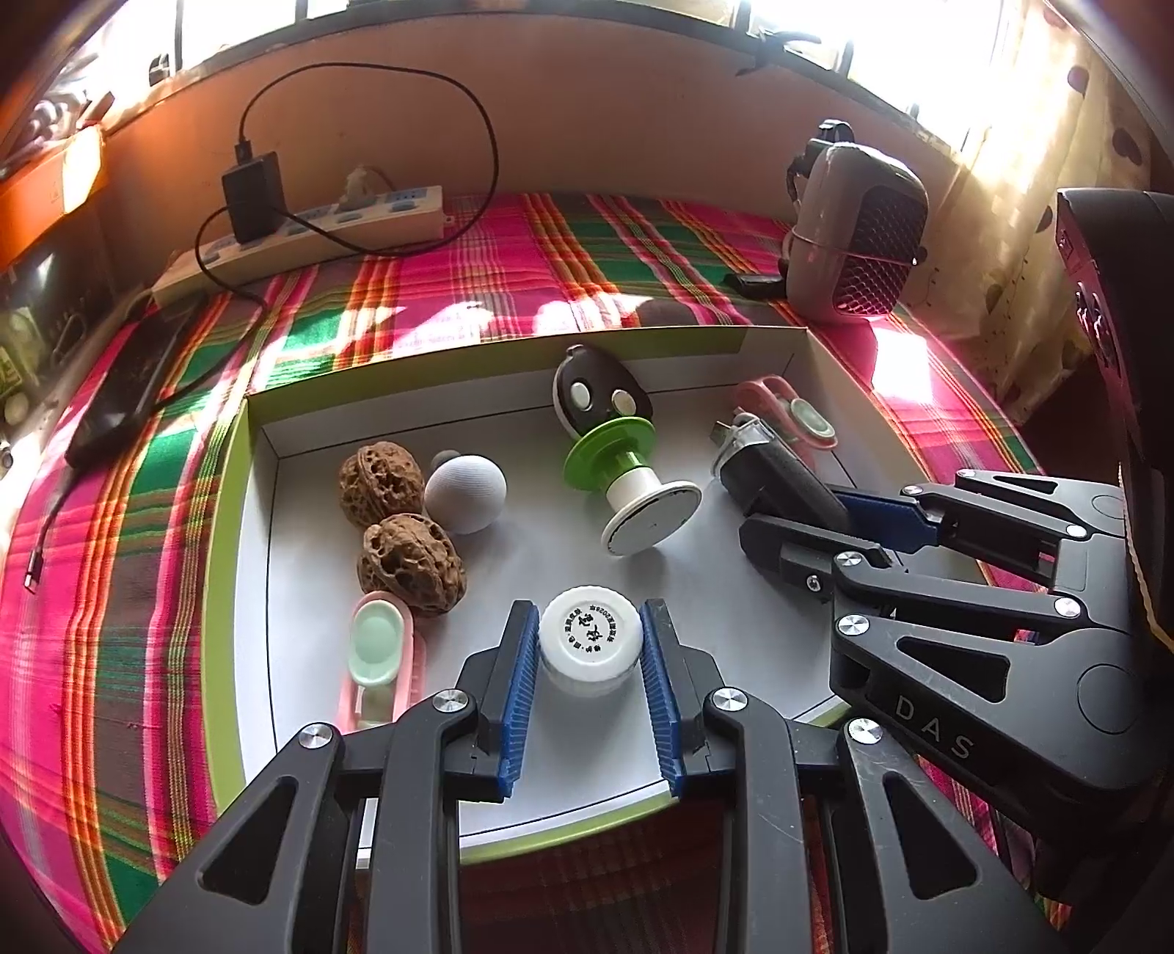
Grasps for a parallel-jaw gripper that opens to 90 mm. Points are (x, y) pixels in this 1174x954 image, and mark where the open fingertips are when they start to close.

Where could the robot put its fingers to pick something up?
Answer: [[531, 558], [740, 525]]

